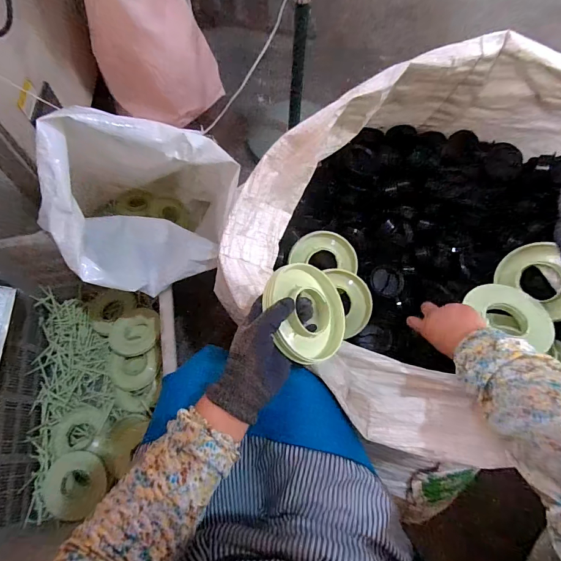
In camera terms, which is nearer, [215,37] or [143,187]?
[143,187]

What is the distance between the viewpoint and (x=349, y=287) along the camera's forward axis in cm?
68.4

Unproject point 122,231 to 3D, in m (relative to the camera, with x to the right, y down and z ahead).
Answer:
(-0.353, -0.108, 0.762)

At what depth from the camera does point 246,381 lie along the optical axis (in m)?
0.38

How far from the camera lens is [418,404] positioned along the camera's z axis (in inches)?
19.80

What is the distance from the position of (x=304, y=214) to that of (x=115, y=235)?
407 mm

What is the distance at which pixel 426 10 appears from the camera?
174.8 cm

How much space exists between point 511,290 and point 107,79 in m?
1.28

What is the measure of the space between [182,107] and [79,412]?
39.27 inches

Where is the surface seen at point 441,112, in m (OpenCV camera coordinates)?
(0.300, -0.318, 0.712)

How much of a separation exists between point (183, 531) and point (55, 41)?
1.24m

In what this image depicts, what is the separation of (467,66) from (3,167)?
3.247 feet

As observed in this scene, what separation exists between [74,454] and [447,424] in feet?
2.53

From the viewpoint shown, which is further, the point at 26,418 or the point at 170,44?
the point at 170,44

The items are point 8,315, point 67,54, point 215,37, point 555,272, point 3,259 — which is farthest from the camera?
point 215,37

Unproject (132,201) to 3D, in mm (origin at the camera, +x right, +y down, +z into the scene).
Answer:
(-438, -230, 1014)

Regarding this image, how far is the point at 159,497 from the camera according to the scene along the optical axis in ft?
1.08

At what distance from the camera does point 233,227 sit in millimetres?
580

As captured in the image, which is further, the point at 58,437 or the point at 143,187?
the point at 143,187

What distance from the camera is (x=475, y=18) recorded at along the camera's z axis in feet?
5.89

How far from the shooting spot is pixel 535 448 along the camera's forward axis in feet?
1.17

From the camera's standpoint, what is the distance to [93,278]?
2.089 feet

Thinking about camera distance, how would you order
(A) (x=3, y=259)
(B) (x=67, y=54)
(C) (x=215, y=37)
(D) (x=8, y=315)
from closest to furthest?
(D) (x=8, y=315) → (A) (x=3, y=259) → (B) (x=67, y=54) → (C) (x=215, y=37)
